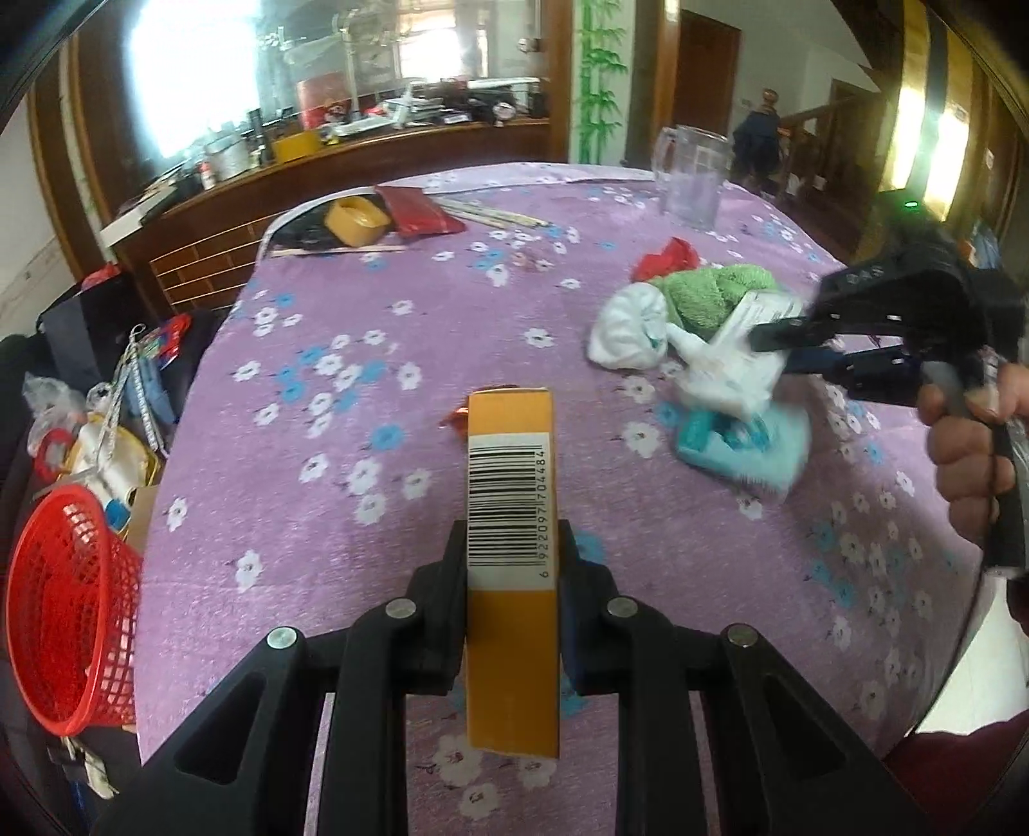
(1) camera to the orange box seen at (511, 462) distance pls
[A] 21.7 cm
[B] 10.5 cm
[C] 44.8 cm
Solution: B
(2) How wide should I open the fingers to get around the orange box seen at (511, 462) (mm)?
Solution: 23 mm
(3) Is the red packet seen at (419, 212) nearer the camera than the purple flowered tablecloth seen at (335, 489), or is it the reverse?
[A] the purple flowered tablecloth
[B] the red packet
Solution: A
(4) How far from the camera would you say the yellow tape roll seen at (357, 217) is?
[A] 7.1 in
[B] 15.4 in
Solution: B
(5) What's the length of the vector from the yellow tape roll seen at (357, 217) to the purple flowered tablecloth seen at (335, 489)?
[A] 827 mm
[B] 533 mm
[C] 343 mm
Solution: C
